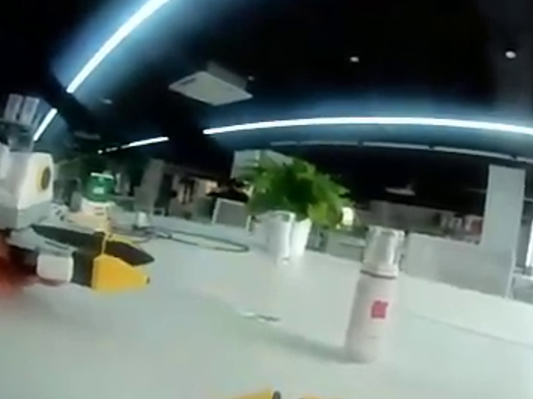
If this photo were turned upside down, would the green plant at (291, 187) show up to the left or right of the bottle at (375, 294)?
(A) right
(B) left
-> A
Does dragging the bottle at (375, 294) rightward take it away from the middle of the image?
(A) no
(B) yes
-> B
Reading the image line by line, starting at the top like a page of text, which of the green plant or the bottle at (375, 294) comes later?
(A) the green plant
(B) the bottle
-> B
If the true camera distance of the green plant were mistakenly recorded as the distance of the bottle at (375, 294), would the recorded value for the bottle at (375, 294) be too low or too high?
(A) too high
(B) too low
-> A
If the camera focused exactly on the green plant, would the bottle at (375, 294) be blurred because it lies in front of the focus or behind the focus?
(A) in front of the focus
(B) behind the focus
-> A
